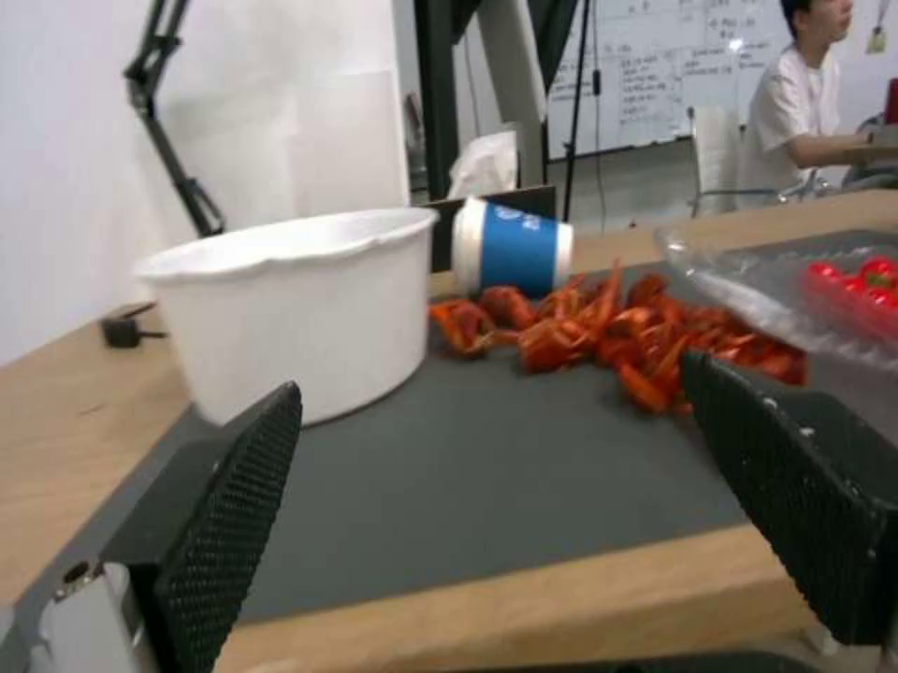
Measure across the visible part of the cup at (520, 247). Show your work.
True size ≈ 12.7 cm
Edges: (453, 244), (571, 251)
Size in the image = √((571 − 453)² + (251 − 244)²) = 118 px
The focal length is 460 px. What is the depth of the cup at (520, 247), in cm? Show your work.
Distance = focal length × true size ÷ size in the image = 460 × 12.7 ÷ 118 = 49.5 cm
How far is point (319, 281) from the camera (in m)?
0.284
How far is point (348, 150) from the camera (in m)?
0.730
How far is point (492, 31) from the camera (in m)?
1.389
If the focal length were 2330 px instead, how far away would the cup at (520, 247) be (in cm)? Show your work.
Distance = focal length × true size ÷ size in the image = 2330 × 12.7 ÷ 118 = 250.8 cm
